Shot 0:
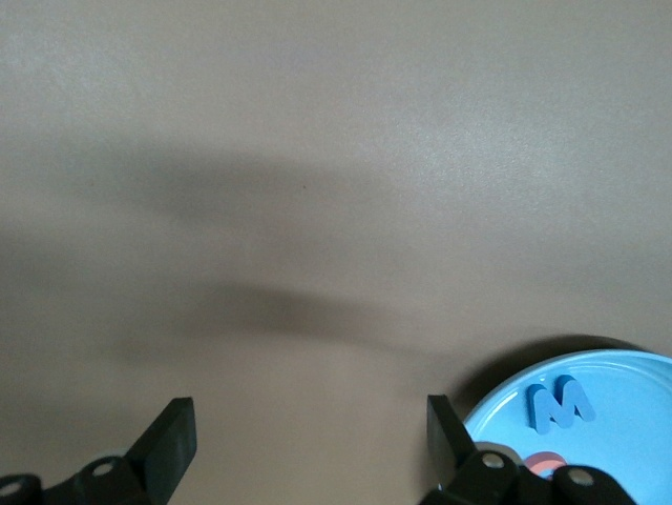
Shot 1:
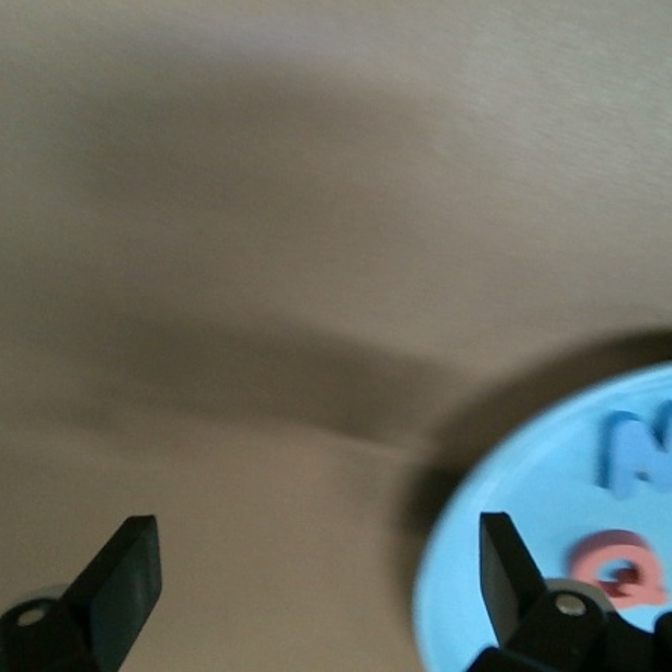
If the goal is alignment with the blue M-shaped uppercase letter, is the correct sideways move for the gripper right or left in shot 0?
right
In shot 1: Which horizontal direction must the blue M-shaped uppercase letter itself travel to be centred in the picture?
left
